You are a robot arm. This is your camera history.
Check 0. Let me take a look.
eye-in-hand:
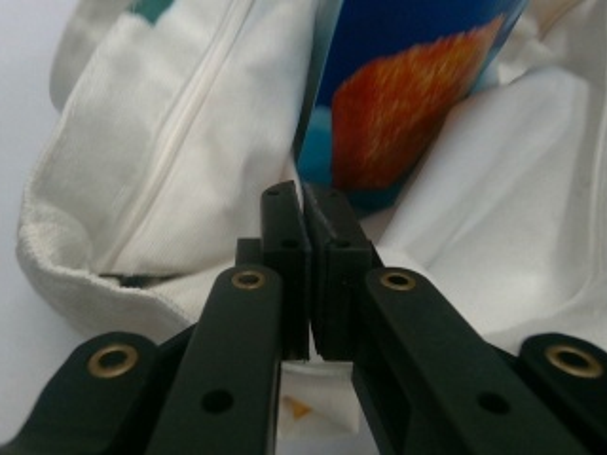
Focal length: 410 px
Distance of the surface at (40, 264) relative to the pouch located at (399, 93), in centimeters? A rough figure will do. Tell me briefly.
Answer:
Straight line: 12 centimetres.
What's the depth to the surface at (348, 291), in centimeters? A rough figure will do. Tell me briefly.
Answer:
Approximately 9 centimetres.
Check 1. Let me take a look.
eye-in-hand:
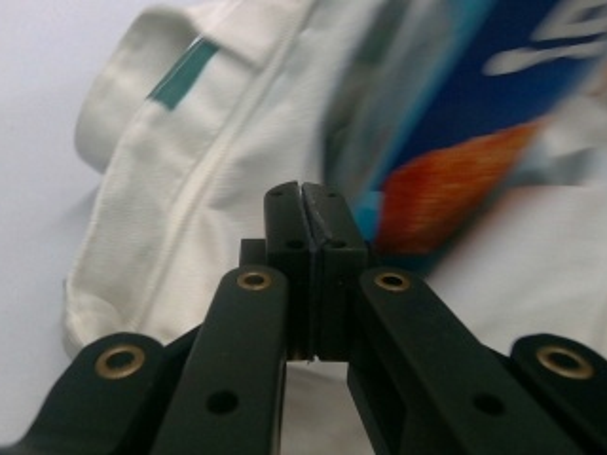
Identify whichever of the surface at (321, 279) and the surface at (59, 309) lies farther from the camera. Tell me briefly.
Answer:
The surface at (59, 309).
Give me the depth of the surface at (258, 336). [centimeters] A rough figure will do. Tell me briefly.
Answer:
Depth: 6 centimetres.
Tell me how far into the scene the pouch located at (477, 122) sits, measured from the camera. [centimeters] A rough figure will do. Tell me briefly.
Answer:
It's about 12 centimetres away.
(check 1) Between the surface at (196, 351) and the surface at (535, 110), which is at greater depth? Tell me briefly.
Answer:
The surface at (535, 110) lies farther out.
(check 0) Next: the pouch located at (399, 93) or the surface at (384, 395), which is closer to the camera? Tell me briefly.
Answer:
Looks like the surface at (384, 395).
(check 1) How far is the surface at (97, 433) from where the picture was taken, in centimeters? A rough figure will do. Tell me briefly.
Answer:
5 centimetres.
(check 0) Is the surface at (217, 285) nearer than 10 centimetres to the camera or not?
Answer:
yes
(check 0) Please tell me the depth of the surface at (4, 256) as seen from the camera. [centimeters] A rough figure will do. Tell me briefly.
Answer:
17 centimetres.
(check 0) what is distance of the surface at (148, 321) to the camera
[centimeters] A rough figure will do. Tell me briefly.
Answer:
Its depth is about 11 centimetres.
